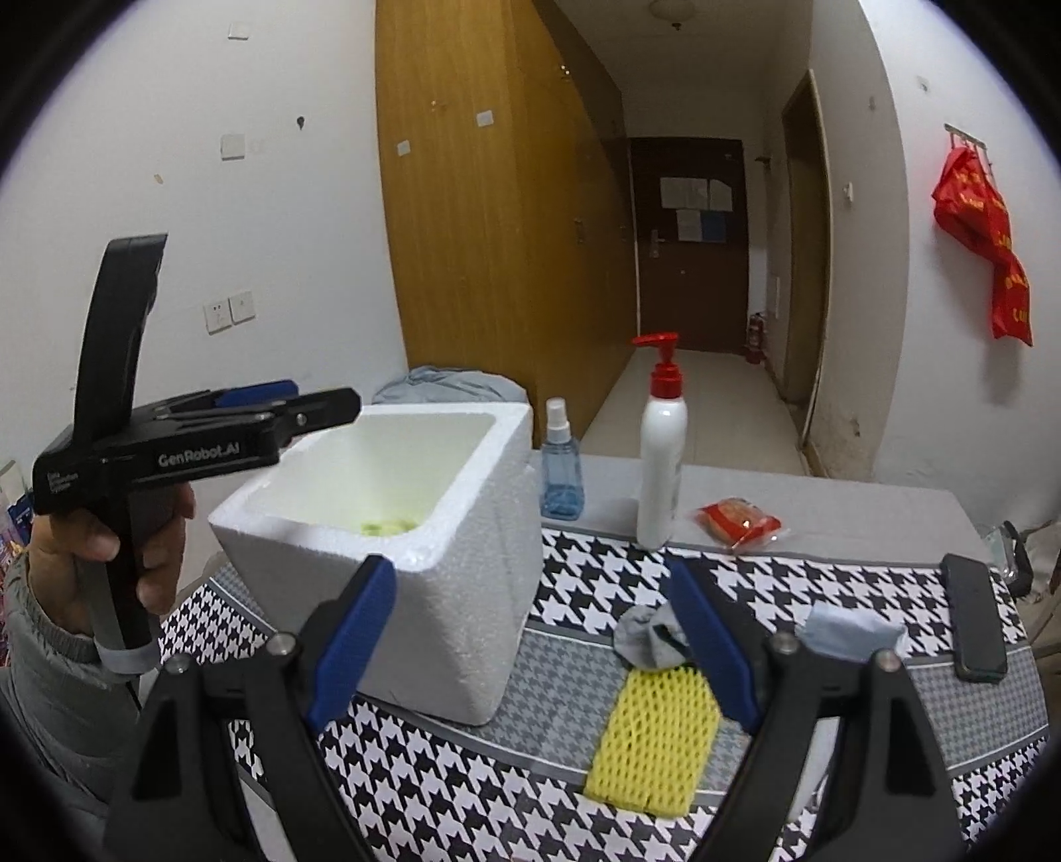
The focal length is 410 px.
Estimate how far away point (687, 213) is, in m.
2.95
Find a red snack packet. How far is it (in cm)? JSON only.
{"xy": [741, 520], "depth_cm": 35.7}
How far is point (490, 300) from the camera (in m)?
1.40
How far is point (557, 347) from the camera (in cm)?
168.7
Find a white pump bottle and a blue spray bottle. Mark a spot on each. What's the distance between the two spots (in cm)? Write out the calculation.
White pump bottle: pixel (663, 451), depth ~ 32.1 cm
Blue spray bottle: pixel (561, 464), depth ~ 40.4 cm
Offset across the image ~ 7.9 cm
Depth offset = 40.4 - 32.1 = 8.3 cm
Total distance = sqrt(offset across the image**2 + depth offset**2) = sqrt(7.9**2 + 8.3**2) = 11.5 cm
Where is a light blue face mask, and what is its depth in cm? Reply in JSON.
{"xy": [848, 634], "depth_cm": 20.8}
